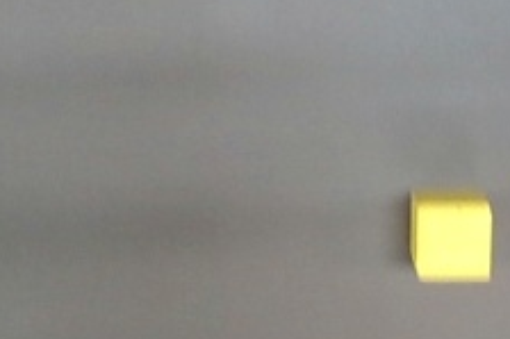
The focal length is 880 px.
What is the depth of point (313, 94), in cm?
63.5
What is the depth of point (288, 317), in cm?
66.7
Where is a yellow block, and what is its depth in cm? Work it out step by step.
Position in the image: (449, 226)
Edges: (450, 192), (450, 280)
Size in pixels = 280 - 192 = 88 px
True size ~ 6.2 cm
Depth = focal length * true size / size in pixels = 880 * 6.2 / 88 = 62.0 cm
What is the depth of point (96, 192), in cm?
64.7
